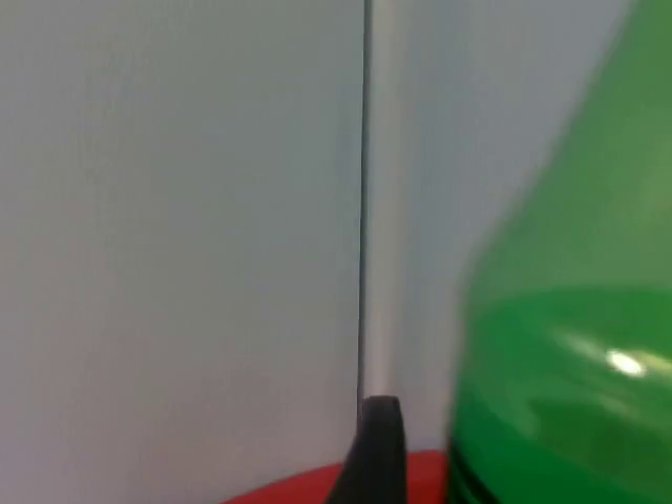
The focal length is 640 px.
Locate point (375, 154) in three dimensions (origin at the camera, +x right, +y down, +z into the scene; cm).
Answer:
(1.3, -3.9, 22.8)

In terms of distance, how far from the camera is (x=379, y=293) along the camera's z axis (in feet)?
0.81

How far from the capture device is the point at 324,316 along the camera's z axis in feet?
0.79

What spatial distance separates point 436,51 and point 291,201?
0.07m

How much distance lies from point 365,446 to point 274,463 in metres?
0.17

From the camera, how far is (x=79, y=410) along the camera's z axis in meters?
0.21

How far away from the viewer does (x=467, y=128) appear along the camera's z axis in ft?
0.77

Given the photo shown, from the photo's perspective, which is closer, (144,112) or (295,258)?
(144,112)

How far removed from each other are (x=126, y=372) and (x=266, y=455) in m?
0.07

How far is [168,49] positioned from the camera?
0.19m

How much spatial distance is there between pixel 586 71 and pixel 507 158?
0.04 meters

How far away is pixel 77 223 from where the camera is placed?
19.6 centimetres

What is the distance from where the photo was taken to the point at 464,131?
23.5 cm

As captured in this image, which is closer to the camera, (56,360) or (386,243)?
(56,360)

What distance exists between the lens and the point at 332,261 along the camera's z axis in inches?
9.24

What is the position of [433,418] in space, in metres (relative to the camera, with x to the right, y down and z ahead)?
(0.040, 0.066, 0.275)

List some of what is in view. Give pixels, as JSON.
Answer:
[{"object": "bottle", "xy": [567, 399]}]

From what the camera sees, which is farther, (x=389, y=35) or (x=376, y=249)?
(x=376, y=249)
